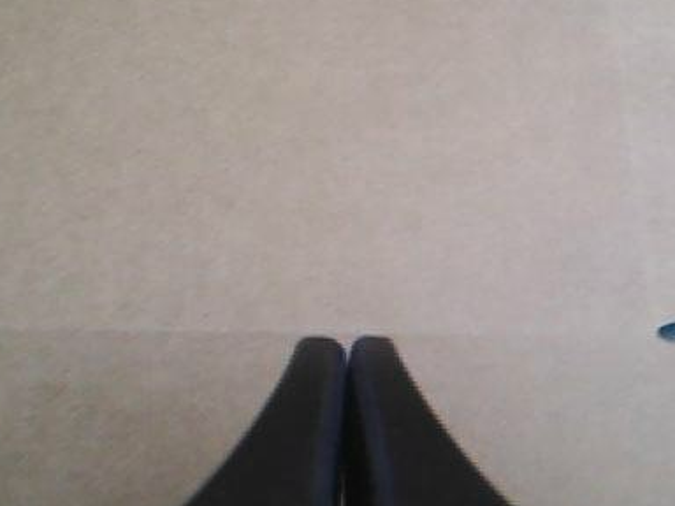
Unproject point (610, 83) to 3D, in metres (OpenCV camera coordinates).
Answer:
(0.066, -0.041, 0.208)

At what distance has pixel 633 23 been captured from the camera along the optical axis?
0.694 feet

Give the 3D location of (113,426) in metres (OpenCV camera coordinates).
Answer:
(-0.049, 0.038, 0.195)

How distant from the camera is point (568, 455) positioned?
7.43 inches

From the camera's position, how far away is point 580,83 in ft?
0.68

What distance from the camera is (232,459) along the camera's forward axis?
0.291 feet

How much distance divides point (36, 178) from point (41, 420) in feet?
0.19

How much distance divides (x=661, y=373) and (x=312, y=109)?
99 millimetres

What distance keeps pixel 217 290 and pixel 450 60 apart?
80mm

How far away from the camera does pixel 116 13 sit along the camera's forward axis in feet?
0.72

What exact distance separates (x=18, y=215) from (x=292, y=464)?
14.3cm

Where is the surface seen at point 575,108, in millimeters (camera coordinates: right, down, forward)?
(57, -35, 207)

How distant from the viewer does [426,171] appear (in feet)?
0.67

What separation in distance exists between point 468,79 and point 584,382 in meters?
0.07

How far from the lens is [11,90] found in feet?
0.71

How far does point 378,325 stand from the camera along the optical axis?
0.20 metres

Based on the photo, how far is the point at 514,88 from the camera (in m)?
0.21

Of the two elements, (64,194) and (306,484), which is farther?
(64,194)

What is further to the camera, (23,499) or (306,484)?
(23,499)

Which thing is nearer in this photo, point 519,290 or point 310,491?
point 310,491

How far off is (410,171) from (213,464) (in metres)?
0.08
